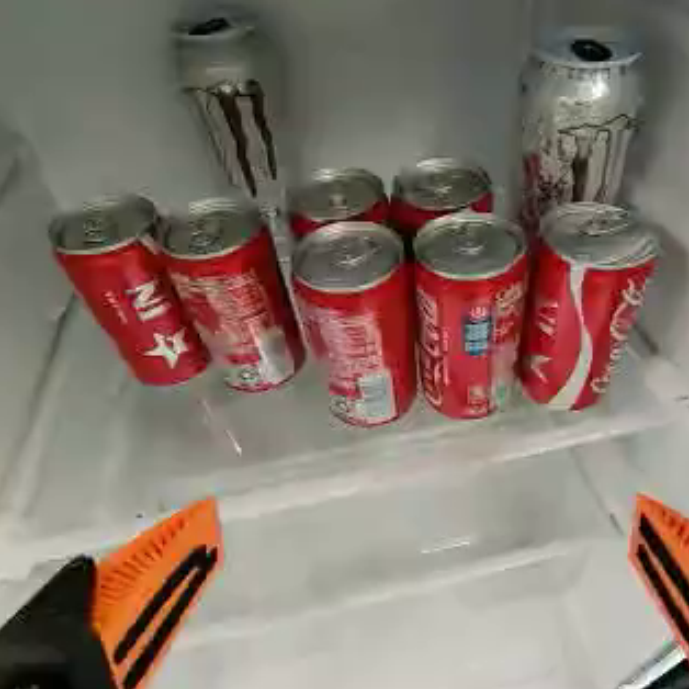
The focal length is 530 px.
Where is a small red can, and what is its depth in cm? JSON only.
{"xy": [220, 257], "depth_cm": 26.0}
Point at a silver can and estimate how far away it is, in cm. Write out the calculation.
Position in the image: (582, 80)
Edges: (523, 130), (635, 130)
Span in pixels = 635 − 523 = 112 px
Actual span ≈ 5.7 cm
Distance from the camera = focal length × actual span / span in pixels = 530 × 5.7 / 112 = 27.0 cm
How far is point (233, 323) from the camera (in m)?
0.289
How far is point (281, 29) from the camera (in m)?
0.356
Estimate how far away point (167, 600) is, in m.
0.148
